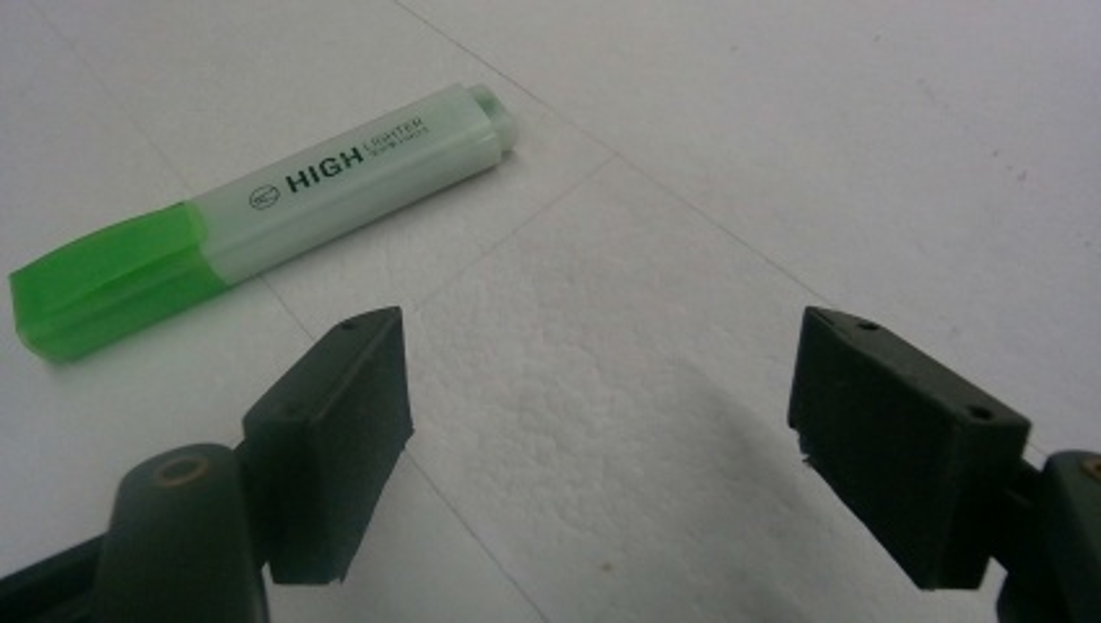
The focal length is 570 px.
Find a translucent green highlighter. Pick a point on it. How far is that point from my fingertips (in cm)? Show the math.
Where the fingertips would meet: pixel (594, 343), depth ≈ 11.2 cm
Translucent green highlighter: pixel (128, 276), depth ≈ 12.2 cm
Ahead = object depth − fingertip depth = 12.2 − 11.2 = 1.0 cm
Right of the fingertips ≈ -10.0 cm
Down from the fingertips ≈ -1.4 cm
Straight-line distance = √(ahead² + right² + down²) = √(1.0² + (-10.0)² + (-1.4)²) = 10.1 cm
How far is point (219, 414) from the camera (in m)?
0.12
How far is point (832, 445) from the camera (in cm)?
8.5
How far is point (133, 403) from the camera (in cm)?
12.3
